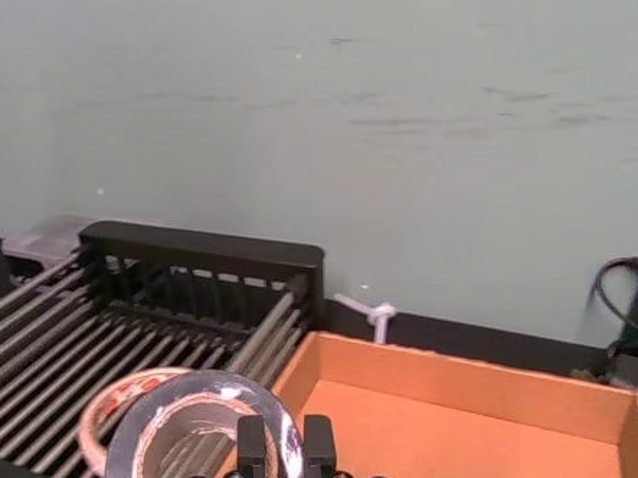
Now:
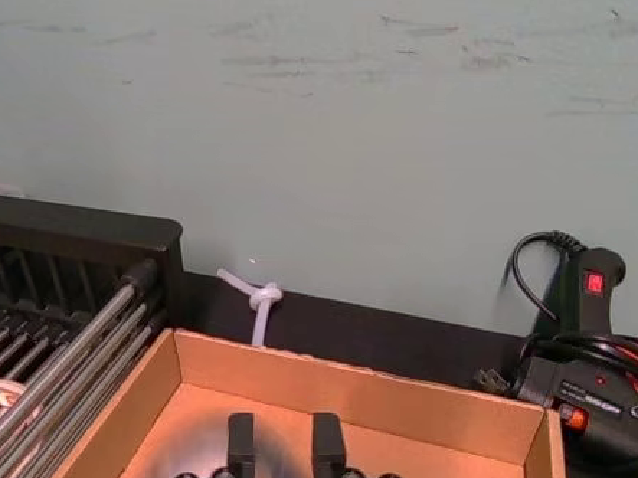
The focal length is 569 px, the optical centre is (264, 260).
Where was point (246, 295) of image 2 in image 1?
[363, 314]
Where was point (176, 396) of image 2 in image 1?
[315, 390]
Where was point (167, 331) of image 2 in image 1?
[312, 333]
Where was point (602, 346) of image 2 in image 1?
out of view
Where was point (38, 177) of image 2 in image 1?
[181, 217]
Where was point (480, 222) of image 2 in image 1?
[568, 250]
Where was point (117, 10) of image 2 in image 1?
[266, 84]
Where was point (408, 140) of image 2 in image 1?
[505, 183]
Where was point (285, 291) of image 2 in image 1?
[397, 311]
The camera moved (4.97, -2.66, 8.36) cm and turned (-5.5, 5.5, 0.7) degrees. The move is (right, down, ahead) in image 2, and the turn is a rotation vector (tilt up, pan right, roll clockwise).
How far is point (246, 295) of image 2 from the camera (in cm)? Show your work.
In image 1: (363, 314)
Lens distortion: small
Corrected for the turn = (363, 314) rotated by (5.5, -5.5, -0.7) degrees = (307, 258)
Parallax in x = 307 − 246 = 61 px
Pixels from centre = 307 − 264 = 43 px
Depth = (focal length × move right − pixels from centre × move ahead) ÷ parallax = (569 × 4.97 − 43 × 8.36) ÷ 61 = (2827.93 − 359.48) ÷ 61 = 2468.45 ÷ 61 = 40.5 cm
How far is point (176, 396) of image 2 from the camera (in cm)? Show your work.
In image 1: (315, 390)
Lens distortion: small
Corrected for the turn = (315, 390) rotated by (5.5, -5.5, -0.7) degrees = (261, 333)
Parallax in x = 261 − 176 = 85 px
Pixels from centre = 261 − 264 = -3 px
Depth = (focal length × move right − pixels from centre × move ahead) ÷ parallax = (569 × 4.97 − (-3) × 8.36) ÷ 85 = (2827.93 − (-25.08)) ÷ 85 = 2853.01 ÷ 85 = 33.6 cm
